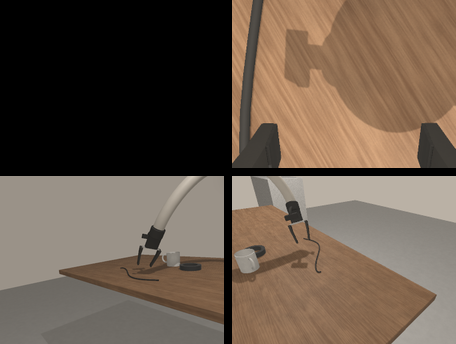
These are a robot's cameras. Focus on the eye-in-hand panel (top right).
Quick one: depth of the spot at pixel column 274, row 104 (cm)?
19.4 centimetres

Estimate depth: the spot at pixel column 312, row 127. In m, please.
0.187 metres

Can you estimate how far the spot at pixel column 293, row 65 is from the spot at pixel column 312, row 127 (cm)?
4.1 centimetres

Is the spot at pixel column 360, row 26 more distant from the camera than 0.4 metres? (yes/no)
no

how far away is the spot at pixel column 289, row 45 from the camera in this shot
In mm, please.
193 millimetres

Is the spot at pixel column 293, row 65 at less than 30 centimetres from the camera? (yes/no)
yes

